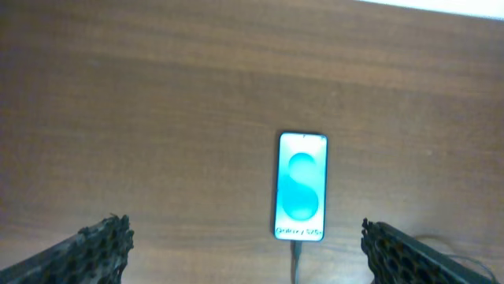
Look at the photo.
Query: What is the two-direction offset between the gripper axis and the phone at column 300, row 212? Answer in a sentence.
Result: You'd move 0.071 m right and 0.189 m down.
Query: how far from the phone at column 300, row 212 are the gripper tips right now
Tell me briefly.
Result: 0.302 m.
